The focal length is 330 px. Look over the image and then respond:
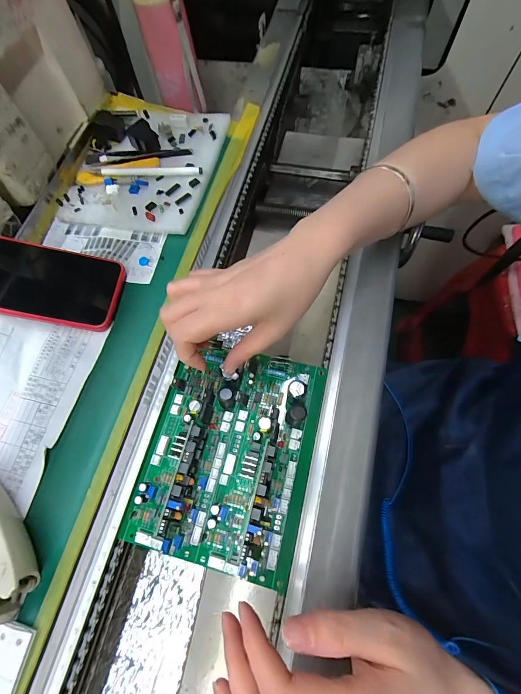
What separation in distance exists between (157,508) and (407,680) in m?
0.187

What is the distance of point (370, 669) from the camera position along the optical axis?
6.16 inches

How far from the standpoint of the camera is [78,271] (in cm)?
32.2

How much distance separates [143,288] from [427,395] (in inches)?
14.20

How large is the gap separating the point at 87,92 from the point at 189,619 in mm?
704

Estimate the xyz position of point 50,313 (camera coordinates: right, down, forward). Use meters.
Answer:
(-0.204, -0.032, 0.311)

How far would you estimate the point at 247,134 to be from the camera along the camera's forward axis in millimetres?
416

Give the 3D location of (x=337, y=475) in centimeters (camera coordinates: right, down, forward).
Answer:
(6.0, 10.1, 25.4)

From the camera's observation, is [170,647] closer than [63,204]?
Yes

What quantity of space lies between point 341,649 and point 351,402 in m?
0.160

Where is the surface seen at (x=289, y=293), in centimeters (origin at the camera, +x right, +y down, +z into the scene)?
(1.9, -3.6, 22.5)

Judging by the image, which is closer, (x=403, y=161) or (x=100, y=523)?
(x=100, y=523)

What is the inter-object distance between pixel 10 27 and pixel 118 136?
15.9cm

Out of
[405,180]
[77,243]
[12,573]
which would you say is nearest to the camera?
[12,573]

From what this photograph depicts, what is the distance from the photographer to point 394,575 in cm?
35.0

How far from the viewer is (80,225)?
0.369 m

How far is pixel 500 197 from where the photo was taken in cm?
28.1

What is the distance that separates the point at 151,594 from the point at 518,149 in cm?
49.2

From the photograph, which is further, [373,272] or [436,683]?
[373,272]

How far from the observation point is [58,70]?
45.3cm

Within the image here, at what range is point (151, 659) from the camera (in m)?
0.292

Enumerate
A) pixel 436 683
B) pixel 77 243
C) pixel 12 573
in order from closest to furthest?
pixel 436 683, pixel 12 573, pixel 77 243

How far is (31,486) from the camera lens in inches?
10.01
